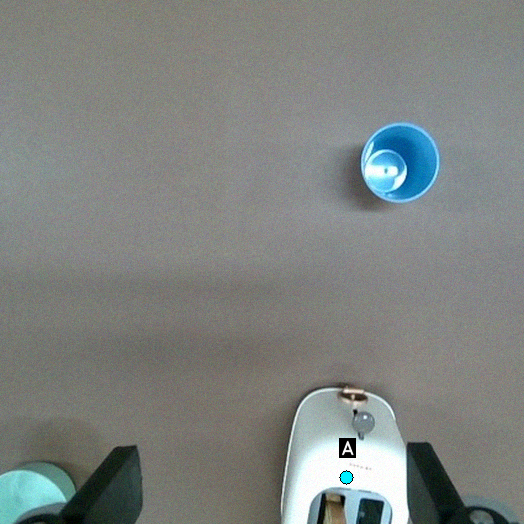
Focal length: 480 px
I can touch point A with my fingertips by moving 2.2 inches to the right, 7.2 inches down and 12.3 inches forward.
